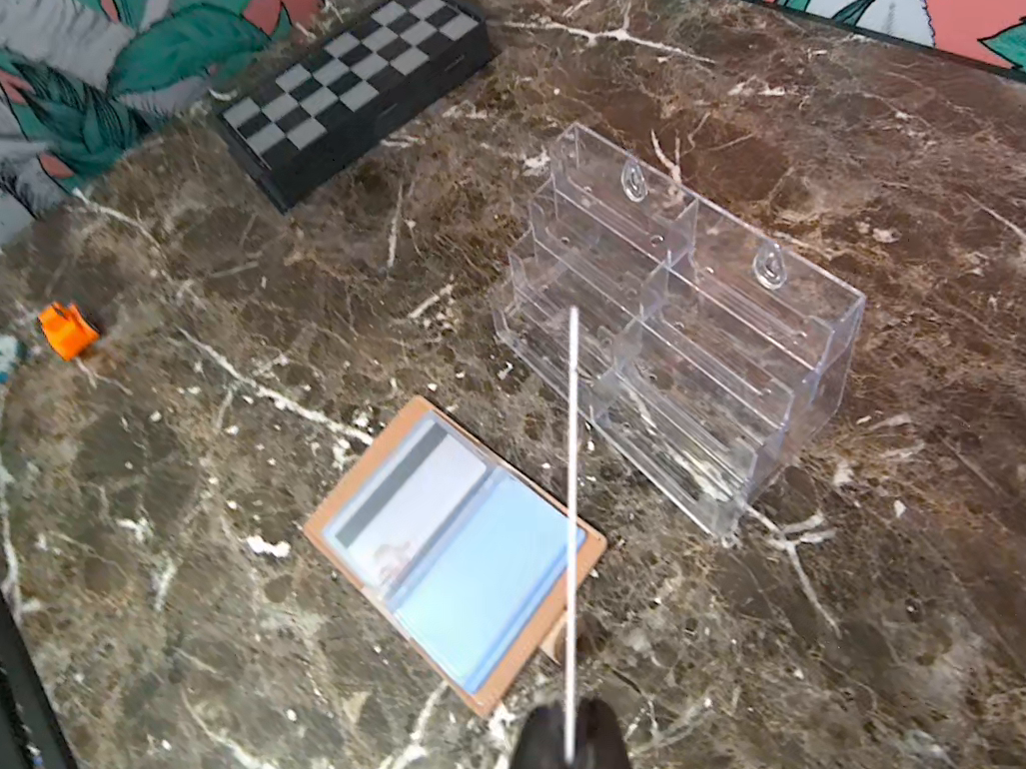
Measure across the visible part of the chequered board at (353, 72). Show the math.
Physical size ≈ 22.1 cm
Endpoints: (246, 143), (453, 7)
Apparent size = √((453 - 246)² + (143 - 7)²) = 248 px
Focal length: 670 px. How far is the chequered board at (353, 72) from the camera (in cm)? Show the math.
Distance = focal length · physical size / apparent size = 670 · 22.1 / 248 = 59.7 cm
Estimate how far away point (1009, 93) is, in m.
0.481
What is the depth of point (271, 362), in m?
0.494
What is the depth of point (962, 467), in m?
0.354
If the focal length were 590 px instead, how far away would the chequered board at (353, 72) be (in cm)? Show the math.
Distance = focal length · physical size / apparent size = 590 · 22.1 / 248 = 52.6 cm
